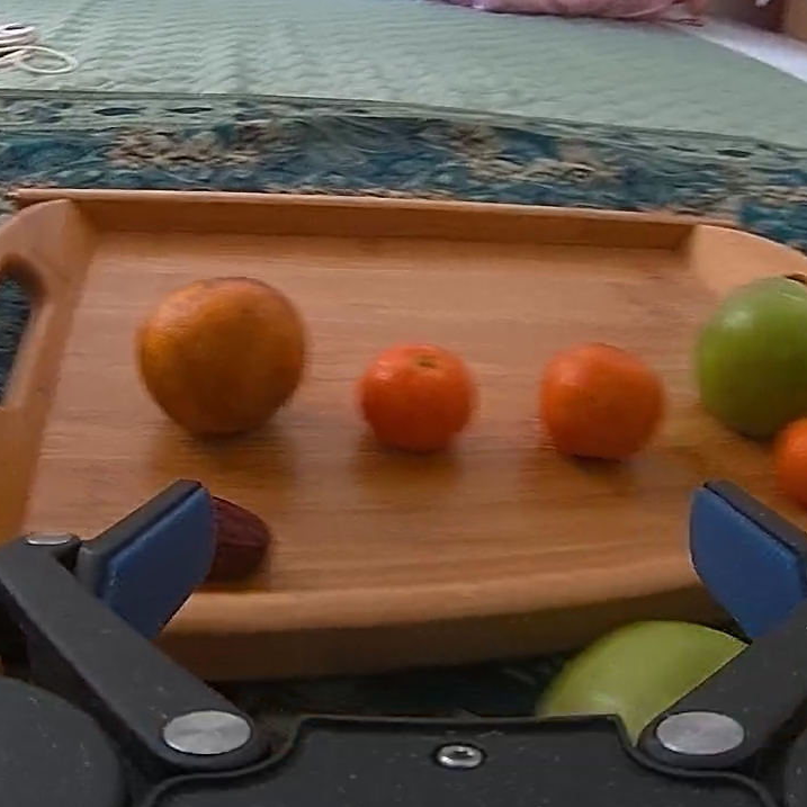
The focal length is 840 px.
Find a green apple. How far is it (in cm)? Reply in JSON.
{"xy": [772, 351], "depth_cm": 28.2}
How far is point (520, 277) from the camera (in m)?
0.393
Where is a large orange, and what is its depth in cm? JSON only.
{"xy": [222, 351], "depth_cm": 23.2}
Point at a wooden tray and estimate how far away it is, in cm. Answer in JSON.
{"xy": [491, 549], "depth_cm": 23.2}
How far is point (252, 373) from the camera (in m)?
0.236
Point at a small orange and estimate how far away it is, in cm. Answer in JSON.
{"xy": [597, 396], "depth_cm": 26.1}
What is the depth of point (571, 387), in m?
0.263
